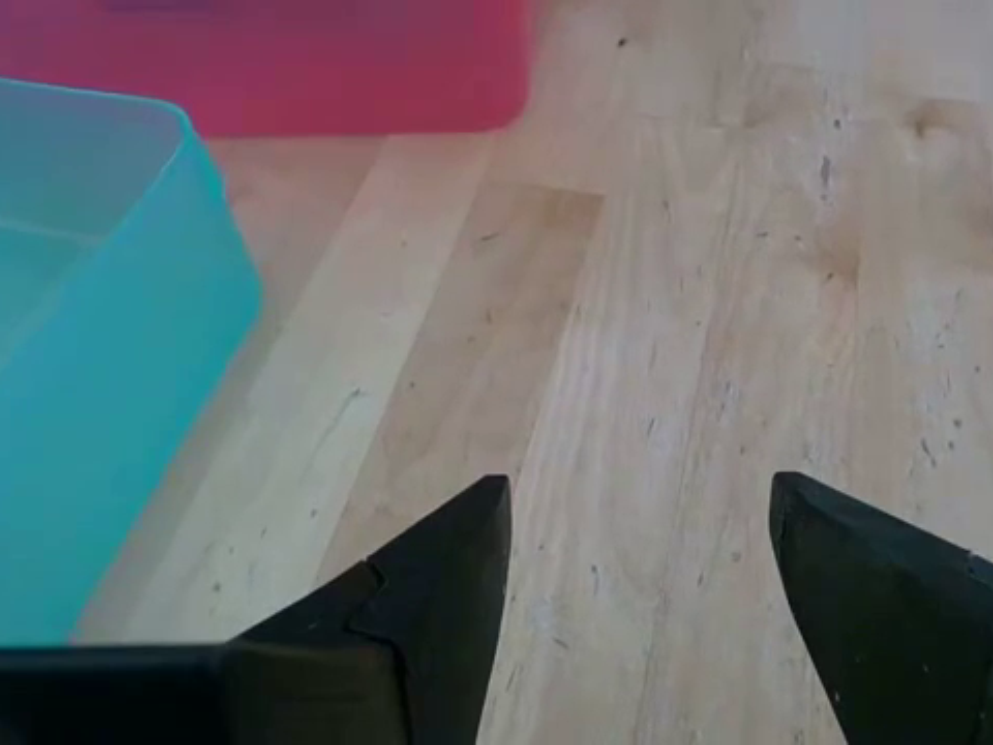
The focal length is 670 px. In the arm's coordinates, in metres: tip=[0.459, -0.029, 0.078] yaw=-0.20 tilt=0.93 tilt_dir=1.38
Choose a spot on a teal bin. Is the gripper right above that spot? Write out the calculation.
Teal bin: at (87, 286)
Spot straight below the gripper: (620, 614)
Error right in the image ≈ -0.126 m
Error up in the image ≈ 0.059 m
Image right, in the arm's axes = (cos(yaw), sin(yaw)) = (cos(-0.20), sin(-0.20)) = (0.980, -0.199)
Image up, in the arm's axes = (-sin(yaw), cos(yaw)) = (0.199, 0.980)
Move = error right × image right + error up × image up = -0.126 × (0.980, -0.199) + 0.059 × (0.199, 0.980) = (-0.112, 0.083) m
Goal = tip + move = (0.459, -0.029) + (-0.112, 0.083) = (0.347, 0.054) m
Distance to move = √((-0.112)² + 0.083²) = 0.139 m
Lined up (within 0.02 m)? 0.139 ≥ 0.02, so no
